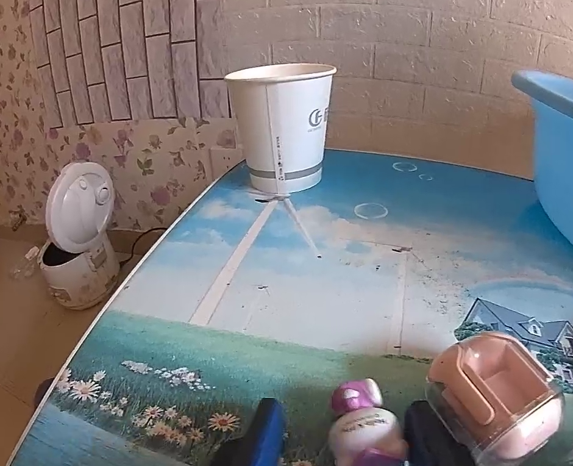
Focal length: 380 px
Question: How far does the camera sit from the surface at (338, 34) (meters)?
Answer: roughly 0.637 meters

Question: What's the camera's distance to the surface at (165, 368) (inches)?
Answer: roughly 5.7 inches

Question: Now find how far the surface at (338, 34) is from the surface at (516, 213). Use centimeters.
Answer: roughly 54.9 centimeters

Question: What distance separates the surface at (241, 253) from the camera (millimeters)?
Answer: roughly 208 millimeters

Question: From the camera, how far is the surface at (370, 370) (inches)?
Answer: roughly 5.3 inches

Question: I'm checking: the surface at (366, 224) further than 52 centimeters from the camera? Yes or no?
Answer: no

